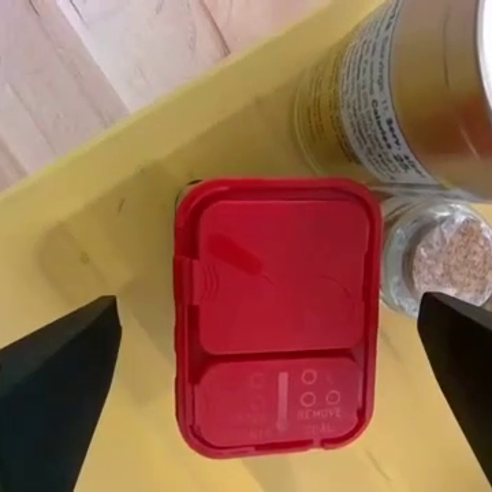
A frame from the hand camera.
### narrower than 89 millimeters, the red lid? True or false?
True.

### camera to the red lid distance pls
It's roughly 99 millimeters from the lens.

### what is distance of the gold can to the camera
68 millimeters.

